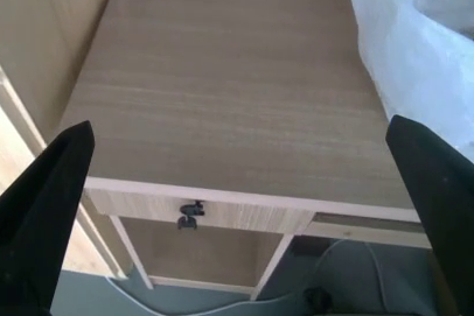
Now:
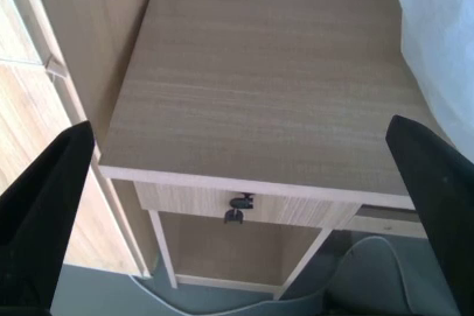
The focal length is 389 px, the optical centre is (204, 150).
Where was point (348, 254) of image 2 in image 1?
[324, 256]
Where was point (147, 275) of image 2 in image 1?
[123, 276]
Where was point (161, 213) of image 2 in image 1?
[122, 218]
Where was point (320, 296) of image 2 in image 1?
[300, 297]
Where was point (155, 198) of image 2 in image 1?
[111, 204]
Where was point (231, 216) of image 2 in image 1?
[184, 222]
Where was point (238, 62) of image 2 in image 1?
[194, 64]
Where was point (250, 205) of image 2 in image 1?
[201, 212]
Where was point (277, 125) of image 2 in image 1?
[228, 129]
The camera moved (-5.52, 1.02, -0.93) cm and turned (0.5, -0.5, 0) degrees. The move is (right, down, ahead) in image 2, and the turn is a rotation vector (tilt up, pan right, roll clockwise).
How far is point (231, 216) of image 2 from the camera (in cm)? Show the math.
Match in image 1: (184, 222)
Lens distortion: small
With the camera's turn undone = (184, 222) rotated by (-0.5, 0.5, 0) degrees = (187, 225)
Disparity in x = 187 - 231 = -44 px
Pixels from centre = 187 - 204 = -17 px
Depth = (focal length * move right - pixels from centre * move ahead) / disparity = (389 * (-5.52) - (-17) * (-0.93)) / (-44) = (-2147.28 - 15.81) / (-44) = -2163.09 / (-44) = 49.2 cm
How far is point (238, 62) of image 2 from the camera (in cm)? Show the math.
Match in image 1: (194, 64)
Lens distortion: small
With the camera's turn undone = (194, 64) rotated by (-0.5, 0.5, 0) degrees = (197, 68)
Disparity in x = 197 - 238 = -41 px
Pixels from centre = 197 - 204 = -7 px
Depth = (focal length * move right - pixels from centre * move ahead) / disparity = (389 * (-5.52) - (-7) * (-0.93)) / (-41) = (-2147.28 - 6.51) / (-41) = -2153.79 / (-41) = 52.5 cm
